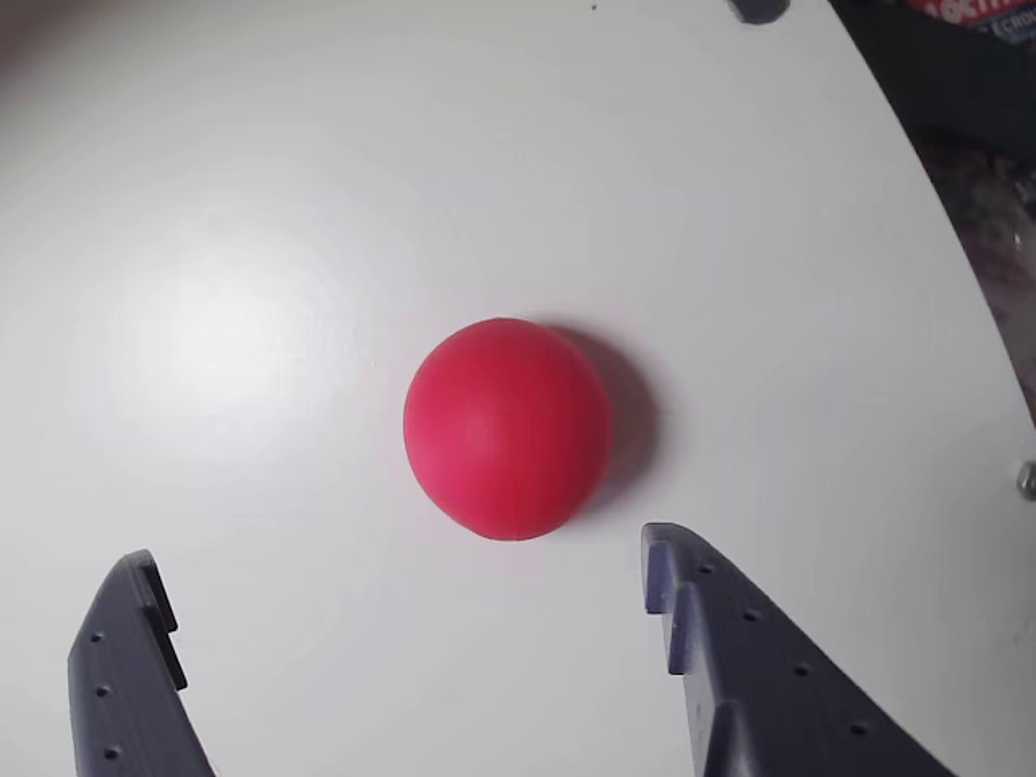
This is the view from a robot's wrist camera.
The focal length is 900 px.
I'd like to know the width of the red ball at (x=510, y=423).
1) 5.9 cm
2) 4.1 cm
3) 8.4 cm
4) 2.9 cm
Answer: 1
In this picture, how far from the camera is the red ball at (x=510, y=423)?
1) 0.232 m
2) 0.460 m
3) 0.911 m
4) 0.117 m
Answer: 1
